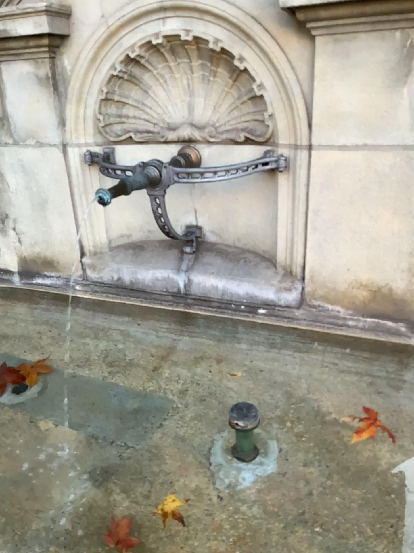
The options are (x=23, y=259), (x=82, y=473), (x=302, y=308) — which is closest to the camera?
(x=82, y=473)

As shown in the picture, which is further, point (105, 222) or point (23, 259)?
point (23, 259)

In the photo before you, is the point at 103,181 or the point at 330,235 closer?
the point at 330,235

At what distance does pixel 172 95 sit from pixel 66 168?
505 millimetres

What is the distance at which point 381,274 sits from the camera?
1438 mm

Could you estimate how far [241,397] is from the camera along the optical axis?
4.92 feet

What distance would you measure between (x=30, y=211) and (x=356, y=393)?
145 cm

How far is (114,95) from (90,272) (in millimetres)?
711

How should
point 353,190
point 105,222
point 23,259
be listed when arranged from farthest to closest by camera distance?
point 23,259, point 105,222, point 353,190

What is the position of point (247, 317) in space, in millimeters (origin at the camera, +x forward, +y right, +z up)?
(1697, 158, -177)

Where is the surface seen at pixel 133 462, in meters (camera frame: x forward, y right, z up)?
(1.10, -0.18, -0.47)

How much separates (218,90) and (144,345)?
1071 mm

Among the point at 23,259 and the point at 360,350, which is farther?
the point at 23,259

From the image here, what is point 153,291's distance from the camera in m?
1.81

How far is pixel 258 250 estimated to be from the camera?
1.67m

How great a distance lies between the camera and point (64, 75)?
1611 millimetres

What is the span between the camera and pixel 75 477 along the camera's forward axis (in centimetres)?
105

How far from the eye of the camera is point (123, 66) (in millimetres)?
1564

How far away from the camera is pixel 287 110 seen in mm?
1395

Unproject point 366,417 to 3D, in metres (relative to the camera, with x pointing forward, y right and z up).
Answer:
(1.19, 0.43, -0.39)

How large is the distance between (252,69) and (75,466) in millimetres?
1227

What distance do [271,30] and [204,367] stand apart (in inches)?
49.3

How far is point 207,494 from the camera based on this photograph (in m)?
1.03
